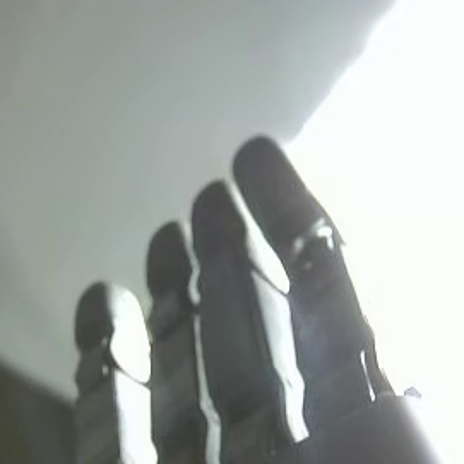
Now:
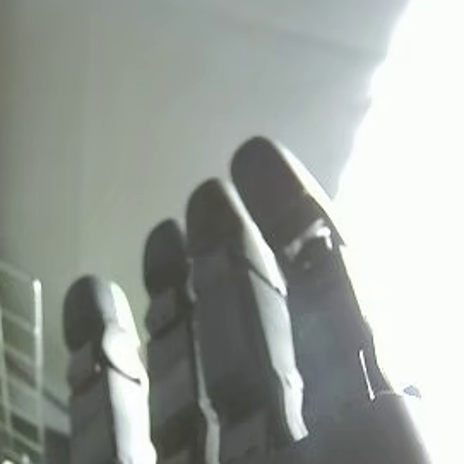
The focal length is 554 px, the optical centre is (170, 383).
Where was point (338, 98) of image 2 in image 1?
[330, 36]
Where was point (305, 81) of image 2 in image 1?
[306, 5]
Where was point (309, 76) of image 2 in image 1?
[311, 0]
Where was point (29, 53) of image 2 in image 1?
out of view
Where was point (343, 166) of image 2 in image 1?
[310, 110]
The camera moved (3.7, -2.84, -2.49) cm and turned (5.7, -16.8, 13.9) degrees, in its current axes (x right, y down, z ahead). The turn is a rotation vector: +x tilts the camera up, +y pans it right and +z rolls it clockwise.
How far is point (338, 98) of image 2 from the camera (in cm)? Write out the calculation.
Match in image 1: (330, 36)
Lens distortion: small
Corrected for the turn = (330, 36) rotated by (-5.7, 16.8, -13.9) degrees = (417, 26)
Shift in x = 417 - 338 = 79 px
Pixels from centre = 417 - 170 = 247 px
Depth = (focal length * move right - pixels from centre * move ahead) / shift = (554 * 3.7 - 247 * (-2.49)) / 79 = (2049.8 - (-615.03)) / 79 = 2664.83 / 79 = 33.7 cm
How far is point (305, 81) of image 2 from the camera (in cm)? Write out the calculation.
Match in image 1: (306, 5)
Lens distortion: small
Corrected for the turn = (306, 5) rotated by (-5.7, 16.8, -13.9) degrees = (382, 9)
Shift in x = 382 - 305 = 77 px
Pixels from centre = 382 - 170 = 212 px
Depth = (focal length * move right - pixels from centre * move ahead) / shift = (554 * 3.7 - 212 * (-2.49)) / 77 = (2049.8 - (-527.88)) / 77 = 2577.68 / 77 = 33.5 cm
